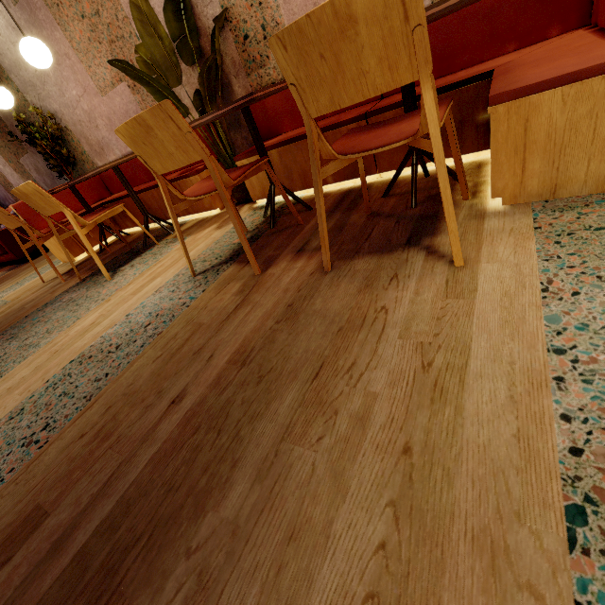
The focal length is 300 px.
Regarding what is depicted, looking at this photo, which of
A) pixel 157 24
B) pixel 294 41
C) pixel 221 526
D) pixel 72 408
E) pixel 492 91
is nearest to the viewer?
pixel 221 526

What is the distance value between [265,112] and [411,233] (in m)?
2.02

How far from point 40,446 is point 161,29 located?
284 cm

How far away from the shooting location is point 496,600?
458mm

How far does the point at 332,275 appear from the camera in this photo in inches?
53.9

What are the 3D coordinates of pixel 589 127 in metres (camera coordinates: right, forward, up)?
(1.01, 1.06, 0.62)

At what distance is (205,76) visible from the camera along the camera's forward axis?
2.39 meters

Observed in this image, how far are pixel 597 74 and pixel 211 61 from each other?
7.84ft

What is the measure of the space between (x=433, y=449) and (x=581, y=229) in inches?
38.0

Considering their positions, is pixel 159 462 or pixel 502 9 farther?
pixel 502 9

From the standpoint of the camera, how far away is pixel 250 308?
1389 millimetres

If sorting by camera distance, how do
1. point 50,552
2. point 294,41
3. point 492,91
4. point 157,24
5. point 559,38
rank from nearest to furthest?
1. point 50,552
2. point 294,41
3. point 492,91
4. point 559,38
5. point 157,24

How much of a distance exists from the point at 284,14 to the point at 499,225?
2.29 meters

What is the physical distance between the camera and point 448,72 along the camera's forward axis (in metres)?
1.97

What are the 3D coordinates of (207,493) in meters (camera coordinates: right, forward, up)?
(-0.24, 0.75, -0.48)

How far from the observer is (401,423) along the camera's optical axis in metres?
0.72

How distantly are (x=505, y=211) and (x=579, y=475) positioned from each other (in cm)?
109

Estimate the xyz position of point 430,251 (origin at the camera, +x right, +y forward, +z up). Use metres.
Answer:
(0.53, 1.25, 0.21)

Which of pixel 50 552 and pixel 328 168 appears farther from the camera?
pixel 328 168

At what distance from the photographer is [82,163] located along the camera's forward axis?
4.44m

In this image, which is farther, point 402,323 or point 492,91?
point 492,91

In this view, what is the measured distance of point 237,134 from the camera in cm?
305

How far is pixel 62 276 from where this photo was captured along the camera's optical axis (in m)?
3.33
